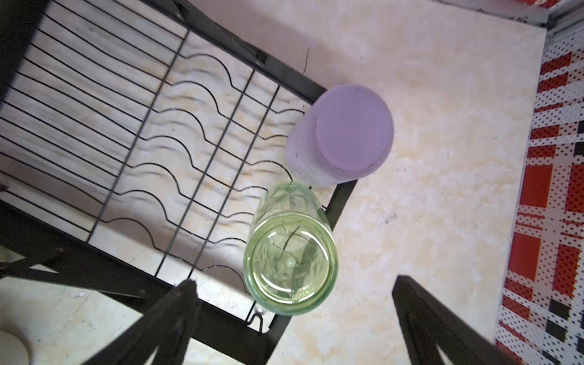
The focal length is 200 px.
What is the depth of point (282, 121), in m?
0.273
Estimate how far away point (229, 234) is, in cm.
27.5
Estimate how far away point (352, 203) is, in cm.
30.1
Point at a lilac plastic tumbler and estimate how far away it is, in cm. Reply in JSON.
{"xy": [339, 142], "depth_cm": 14.6}
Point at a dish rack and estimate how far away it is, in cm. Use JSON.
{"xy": [151, 113], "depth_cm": 25.6}
